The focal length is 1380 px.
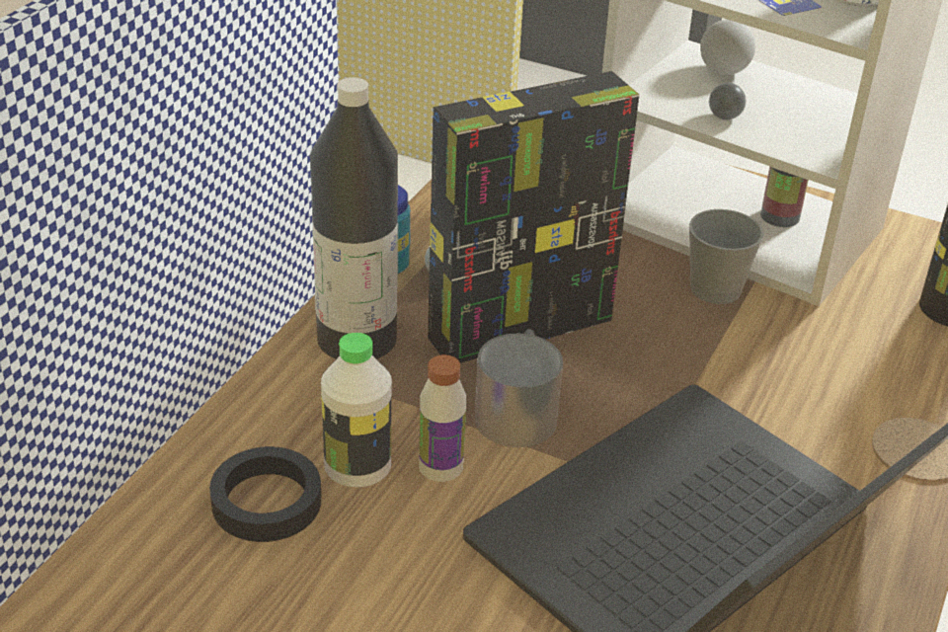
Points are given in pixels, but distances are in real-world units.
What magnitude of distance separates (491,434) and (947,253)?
564mm

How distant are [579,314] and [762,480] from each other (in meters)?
0.297

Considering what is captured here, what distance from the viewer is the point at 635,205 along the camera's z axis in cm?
173.9

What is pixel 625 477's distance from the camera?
4.419ft

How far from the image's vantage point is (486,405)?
4.522 ft

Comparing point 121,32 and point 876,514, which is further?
point 121,32

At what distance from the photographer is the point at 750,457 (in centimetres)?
137.5

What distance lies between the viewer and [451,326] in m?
1.458

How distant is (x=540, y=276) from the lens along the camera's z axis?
1.475m

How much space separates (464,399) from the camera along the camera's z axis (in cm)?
130.8

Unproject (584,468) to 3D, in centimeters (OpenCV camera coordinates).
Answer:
(10.8, 15.0, 135.5)

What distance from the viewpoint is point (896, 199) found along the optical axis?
3.105m

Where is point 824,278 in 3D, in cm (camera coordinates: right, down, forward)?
(40.0, -4.2, 158.1)

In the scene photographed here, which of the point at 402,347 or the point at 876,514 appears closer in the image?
the point at 876,514

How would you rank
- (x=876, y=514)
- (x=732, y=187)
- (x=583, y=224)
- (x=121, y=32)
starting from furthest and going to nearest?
(x=732, y=187) → (x=121, y=32) → (x=583, y=224) → (x=876, y=514)

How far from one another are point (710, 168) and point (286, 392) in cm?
68.6

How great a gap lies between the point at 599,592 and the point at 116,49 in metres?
0.836
